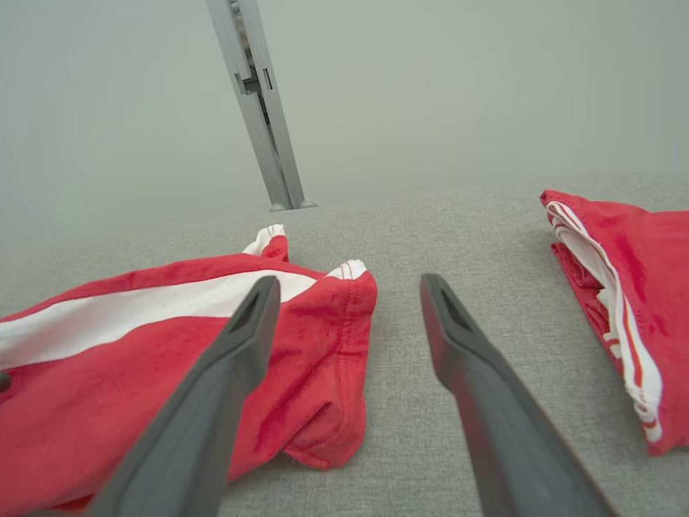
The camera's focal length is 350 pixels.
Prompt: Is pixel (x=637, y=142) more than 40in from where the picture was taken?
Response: No.

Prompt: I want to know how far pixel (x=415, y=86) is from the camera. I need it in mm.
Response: Around 628mm.

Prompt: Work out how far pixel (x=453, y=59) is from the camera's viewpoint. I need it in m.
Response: Around 0.602m.

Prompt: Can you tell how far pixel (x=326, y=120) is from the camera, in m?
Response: Around 0.669m.

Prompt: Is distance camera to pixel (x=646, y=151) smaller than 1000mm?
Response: Yes.

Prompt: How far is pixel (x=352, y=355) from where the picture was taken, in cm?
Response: Around 20.5cm.

